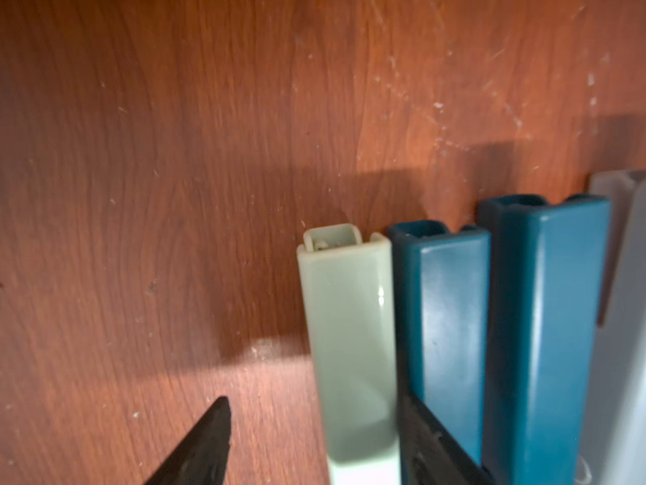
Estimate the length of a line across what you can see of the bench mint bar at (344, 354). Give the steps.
Actual size ≈ 2.6 cm
Opposite edges: (311, 356), (395, 353)
Size in pixels = √((395 - 311)² + (356 - 353)²) = 84 px
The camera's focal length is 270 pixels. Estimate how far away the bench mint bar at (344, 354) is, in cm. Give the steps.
Depth = focal length × actual size / size in pixels = 270 × 2.6 / 84 = 8.4 cm
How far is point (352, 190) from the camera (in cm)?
10.9
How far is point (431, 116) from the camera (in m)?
0.106
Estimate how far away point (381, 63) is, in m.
0.100
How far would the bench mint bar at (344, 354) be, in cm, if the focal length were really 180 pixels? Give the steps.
Depth = focal length × actual size / size in pixels = 180 × 2.6 / 84 = 5.6 cm
